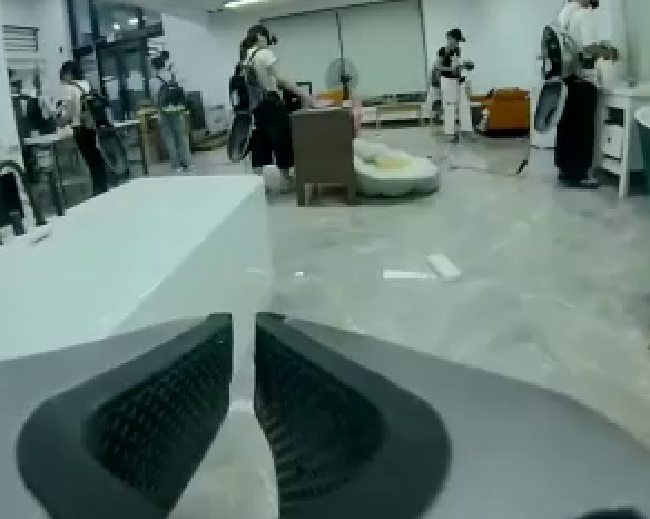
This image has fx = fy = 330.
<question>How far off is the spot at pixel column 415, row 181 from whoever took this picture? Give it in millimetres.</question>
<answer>2699 mm</answer>
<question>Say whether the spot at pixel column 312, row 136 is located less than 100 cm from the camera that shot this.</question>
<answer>no</answer>
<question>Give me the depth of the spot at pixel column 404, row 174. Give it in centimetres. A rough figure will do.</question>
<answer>272 cm</answer>
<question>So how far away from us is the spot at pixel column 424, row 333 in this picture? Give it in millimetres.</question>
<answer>1431 mm</answer>
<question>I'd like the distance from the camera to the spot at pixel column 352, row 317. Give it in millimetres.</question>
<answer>1539 mm</answer>
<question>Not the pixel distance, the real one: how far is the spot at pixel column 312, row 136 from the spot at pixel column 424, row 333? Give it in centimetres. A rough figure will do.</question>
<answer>167 cm</answer>
